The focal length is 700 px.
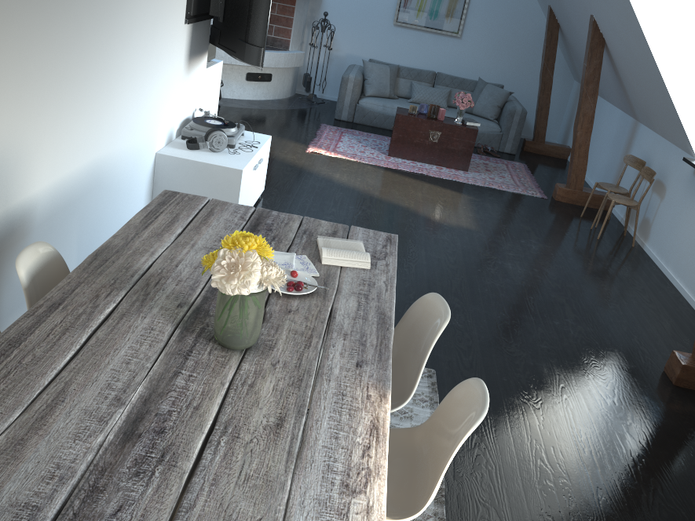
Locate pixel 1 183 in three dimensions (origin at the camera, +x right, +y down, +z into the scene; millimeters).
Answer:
(-1398, -309, 2804)

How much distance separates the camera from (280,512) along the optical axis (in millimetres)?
1554

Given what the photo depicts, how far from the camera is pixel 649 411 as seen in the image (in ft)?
12.4

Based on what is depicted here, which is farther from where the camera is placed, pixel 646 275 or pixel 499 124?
pixel 499 124

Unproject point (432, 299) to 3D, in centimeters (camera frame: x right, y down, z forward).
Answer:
(33, 15, 273)

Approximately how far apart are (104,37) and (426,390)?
2.42 meters

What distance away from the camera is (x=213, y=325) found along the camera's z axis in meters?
2.23

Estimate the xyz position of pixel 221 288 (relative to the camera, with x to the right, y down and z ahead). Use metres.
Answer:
(-0.35, 0.08, 1.95)

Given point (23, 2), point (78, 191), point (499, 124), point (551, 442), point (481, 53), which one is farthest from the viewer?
point (481, 53)

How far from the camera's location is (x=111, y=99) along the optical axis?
376 centimetres

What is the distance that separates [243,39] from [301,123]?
3.50m

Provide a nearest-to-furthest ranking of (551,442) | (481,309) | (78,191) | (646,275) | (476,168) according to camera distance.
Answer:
(551,442), (78,191), (481,309), (646,275), (476,168)

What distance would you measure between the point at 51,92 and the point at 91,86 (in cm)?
42

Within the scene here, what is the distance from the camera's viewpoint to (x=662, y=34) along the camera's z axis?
17.5 feet

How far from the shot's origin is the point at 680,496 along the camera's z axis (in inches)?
124

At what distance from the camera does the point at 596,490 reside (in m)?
3.08

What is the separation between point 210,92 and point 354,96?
132 inches

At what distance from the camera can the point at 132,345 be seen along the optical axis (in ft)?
6.71

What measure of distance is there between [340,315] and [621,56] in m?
5.16

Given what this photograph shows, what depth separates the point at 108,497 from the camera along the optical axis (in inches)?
59.1

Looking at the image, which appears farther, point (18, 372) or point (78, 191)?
point (78, 191)

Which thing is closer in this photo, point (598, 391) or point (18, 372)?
point (18, 372)

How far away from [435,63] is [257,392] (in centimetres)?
876
